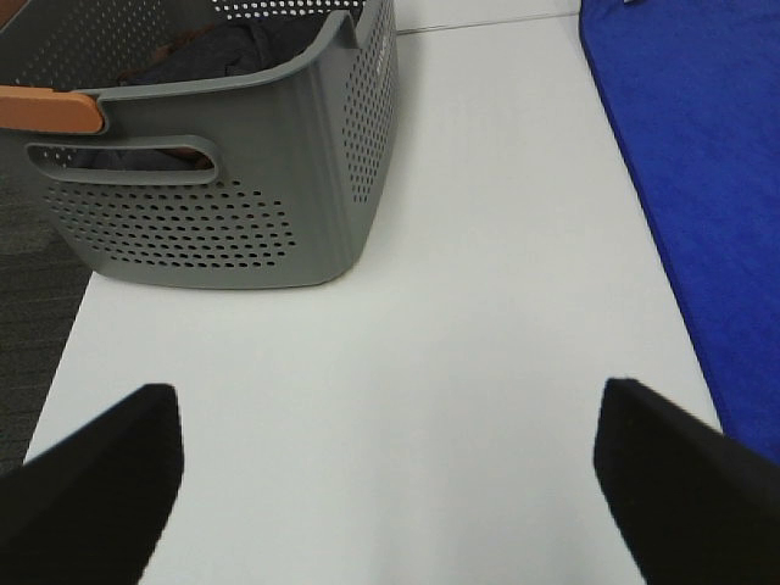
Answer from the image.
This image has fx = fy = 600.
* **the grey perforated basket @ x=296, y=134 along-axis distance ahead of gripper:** 25.3 cm
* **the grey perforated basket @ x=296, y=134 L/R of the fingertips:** left
